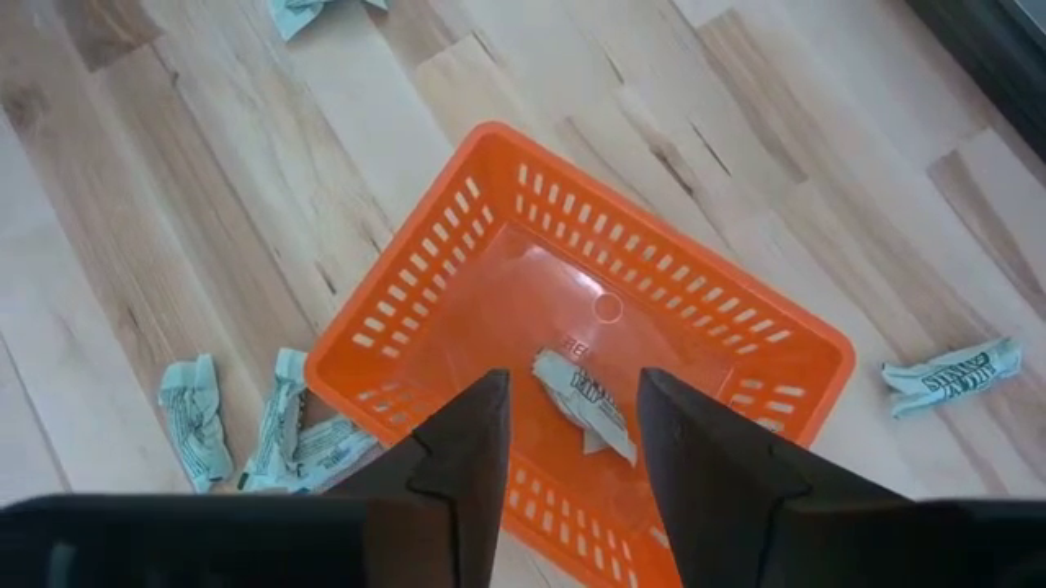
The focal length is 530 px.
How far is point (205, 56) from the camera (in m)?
0.26
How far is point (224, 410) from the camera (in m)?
0.23
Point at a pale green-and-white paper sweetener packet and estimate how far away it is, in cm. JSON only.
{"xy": [965, 373], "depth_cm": 21.7}
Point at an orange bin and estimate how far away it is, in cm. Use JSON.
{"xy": [528, 263], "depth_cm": 23.8}
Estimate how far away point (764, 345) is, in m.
0.20
